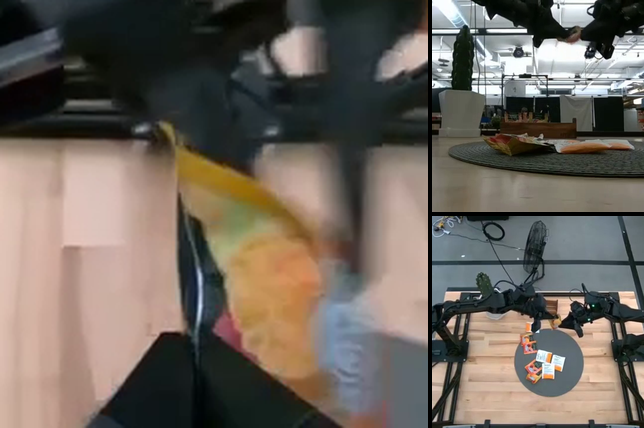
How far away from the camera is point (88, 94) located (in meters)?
0.554

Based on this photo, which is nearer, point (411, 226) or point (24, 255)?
point (24, 255)

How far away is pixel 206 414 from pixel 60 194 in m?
0.418

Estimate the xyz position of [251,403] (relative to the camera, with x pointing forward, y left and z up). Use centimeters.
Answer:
(7.7, -0.4, -2.3)

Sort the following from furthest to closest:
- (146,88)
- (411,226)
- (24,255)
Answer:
(411,226) > (24,255) > (146,88)

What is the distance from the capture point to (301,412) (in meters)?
0.075

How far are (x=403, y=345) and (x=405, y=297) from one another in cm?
4.4

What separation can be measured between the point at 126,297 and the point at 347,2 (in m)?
0.304

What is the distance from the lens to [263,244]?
0.434 feet

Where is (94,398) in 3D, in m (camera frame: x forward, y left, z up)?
(0.369, 0.071, -0.109)

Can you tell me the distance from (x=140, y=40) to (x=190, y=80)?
0.054 ft

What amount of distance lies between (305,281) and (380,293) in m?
0.354

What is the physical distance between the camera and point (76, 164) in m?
0.509

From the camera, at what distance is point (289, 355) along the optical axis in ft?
0.394

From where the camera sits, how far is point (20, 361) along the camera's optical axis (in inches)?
14.89

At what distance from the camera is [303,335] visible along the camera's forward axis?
0.123 m

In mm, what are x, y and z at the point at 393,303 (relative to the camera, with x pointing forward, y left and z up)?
(460, -122, -63)

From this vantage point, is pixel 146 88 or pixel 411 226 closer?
pixel 146 88

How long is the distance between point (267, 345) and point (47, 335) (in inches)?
11.89

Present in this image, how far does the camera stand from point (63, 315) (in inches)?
15.98

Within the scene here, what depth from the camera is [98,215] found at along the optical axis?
472mm

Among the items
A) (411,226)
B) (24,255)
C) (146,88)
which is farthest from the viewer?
(411,226)
